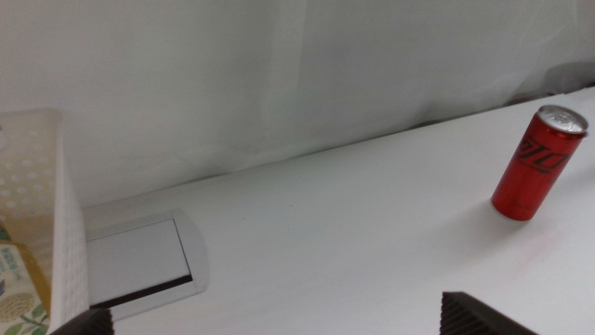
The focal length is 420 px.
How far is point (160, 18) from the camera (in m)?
0.389
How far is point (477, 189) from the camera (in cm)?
52.0
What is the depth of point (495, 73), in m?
0.694
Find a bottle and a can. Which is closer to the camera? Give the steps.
Bottle: pixel (25, 293), depth ≈ 37.9 cm
Can: pixel (554, 135), depth ≈ 44.2 cm
Compare the depths: 37.9 < 44.2
Answer: bottle
